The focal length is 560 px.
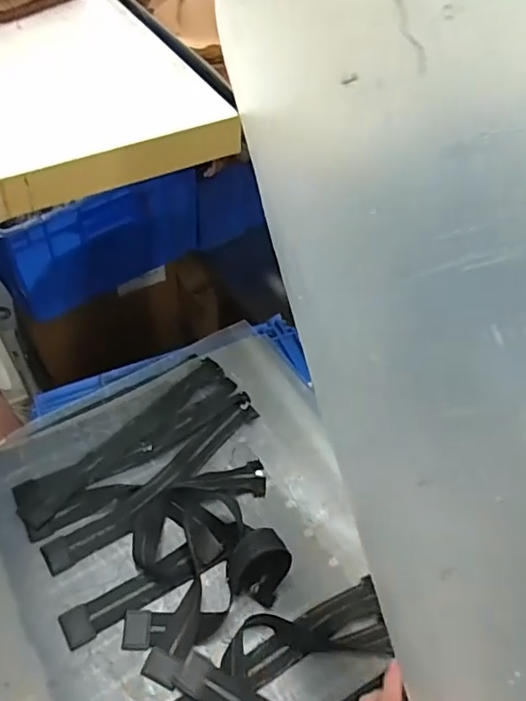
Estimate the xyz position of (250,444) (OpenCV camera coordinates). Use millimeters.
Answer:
(-16, 114, 681)

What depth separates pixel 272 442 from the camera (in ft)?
2.247

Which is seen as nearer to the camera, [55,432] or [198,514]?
[198,514]

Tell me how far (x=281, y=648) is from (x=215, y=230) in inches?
31.05

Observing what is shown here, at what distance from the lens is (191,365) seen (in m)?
0.751

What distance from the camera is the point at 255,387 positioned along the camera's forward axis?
73.3cm

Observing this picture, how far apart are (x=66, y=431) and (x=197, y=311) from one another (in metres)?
0.575

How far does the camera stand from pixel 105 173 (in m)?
0.498

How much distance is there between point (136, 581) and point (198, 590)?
0.224ft

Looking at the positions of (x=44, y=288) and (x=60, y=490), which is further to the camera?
(x=44, y=288)

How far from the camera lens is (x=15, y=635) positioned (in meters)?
0.532

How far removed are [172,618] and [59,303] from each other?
62.9 centimetres

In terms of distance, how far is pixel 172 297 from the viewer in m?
1.202

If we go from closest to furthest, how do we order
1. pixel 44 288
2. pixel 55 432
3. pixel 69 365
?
pixel 55 432
pixel 44 288
pixel 69 365

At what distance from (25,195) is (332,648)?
50.2 centimetres

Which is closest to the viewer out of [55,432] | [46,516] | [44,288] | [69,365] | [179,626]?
[179,626]

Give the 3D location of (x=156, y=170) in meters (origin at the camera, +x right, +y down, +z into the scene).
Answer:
(-0.098, -0.165, 0.520)

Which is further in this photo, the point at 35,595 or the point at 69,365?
the point at 69,365

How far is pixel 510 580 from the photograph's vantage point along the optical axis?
0.871 feet

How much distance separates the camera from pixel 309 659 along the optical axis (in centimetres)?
53.7

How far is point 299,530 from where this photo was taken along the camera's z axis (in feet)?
2.005

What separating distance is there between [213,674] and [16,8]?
751 millimetres

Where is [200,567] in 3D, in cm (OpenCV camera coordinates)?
(-6.6, 22.7, 58.0)
